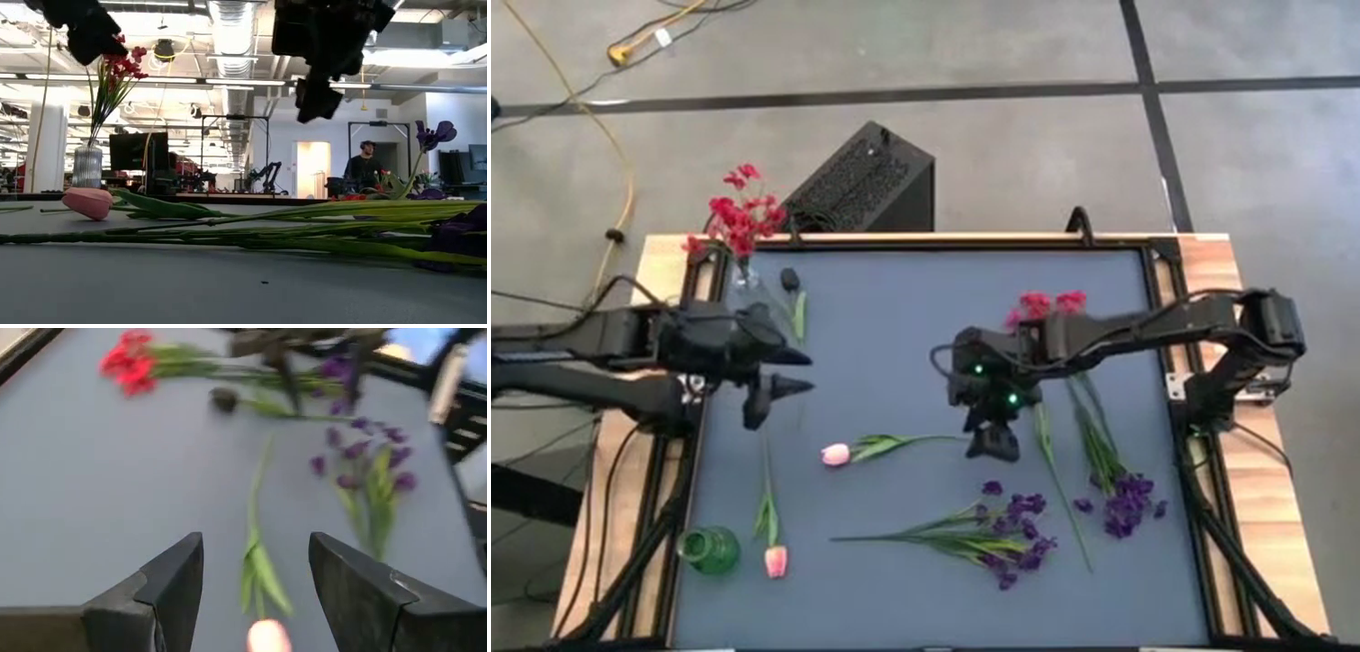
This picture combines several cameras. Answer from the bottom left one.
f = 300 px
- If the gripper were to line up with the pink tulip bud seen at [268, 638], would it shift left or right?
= right
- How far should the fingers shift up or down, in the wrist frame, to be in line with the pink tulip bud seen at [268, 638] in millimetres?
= down by 174
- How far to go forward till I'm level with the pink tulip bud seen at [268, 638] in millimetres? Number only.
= 126
